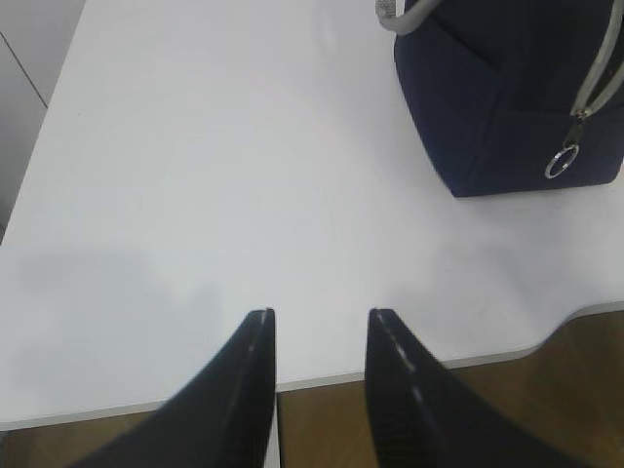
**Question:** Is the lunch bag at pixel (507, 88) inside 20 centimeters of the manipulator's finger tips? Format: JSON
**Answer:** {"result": false}

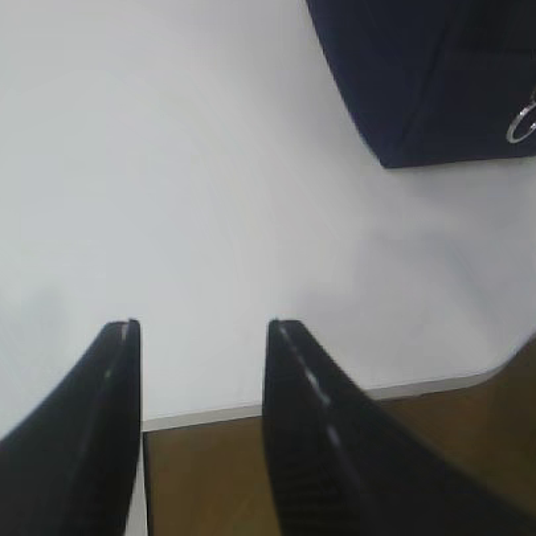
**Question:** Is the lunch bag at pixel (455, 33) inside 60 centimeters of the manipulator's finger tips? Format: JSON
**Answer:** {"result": true}

